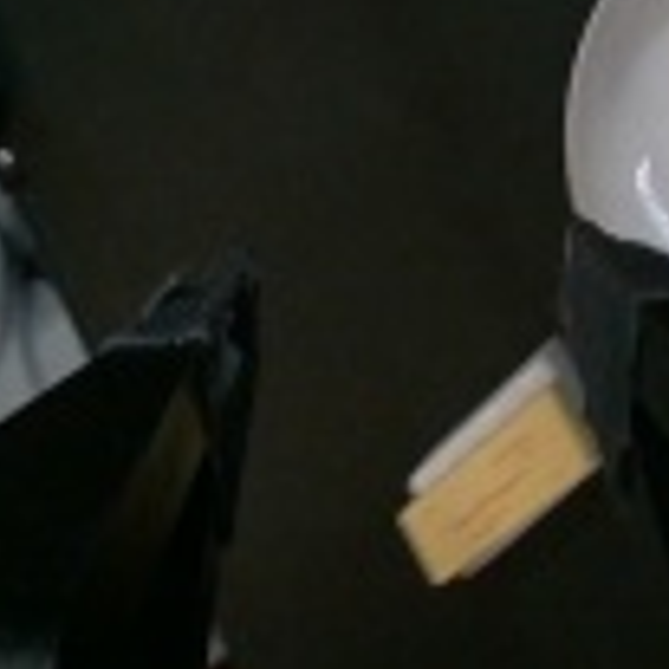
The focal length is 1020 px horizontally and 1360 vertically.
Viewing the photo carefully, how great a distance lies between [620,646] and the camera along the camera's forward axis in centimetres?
38.4

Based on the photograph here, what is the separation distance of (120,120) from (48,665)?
0.349m

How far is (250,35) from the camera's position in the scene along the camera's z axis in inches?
14.80

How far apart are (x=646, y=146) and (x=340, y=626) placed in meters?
0.199

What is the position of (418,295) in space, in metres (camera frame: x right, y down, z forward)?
(0.031, -0.011, 0.376)

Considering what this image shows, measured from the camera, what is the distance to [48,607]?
8.1 centimetres

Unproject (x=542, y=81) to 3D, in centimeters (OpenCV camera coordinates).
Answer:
(7.0, -6.4, 33.6)

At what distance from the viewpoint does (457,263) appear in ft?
1.201

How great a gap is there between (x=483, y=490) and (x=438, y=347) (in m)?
0.042

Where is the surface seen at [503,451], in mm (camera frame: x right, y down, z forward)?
(60, 30, 365)

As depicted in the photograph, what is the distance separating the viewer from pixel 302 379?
0.408 metres

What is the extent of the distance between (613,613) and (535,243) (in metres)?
0.109

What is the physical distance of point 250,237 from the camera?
0.399 m

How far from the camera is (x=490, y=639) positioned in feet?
1.336

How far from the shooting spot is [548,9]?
1.080 feet

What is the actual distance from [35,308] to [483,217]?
493 mm

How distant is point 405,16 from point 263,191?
7.9 cm

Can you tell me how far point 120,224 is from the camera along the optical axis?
0.424 meters
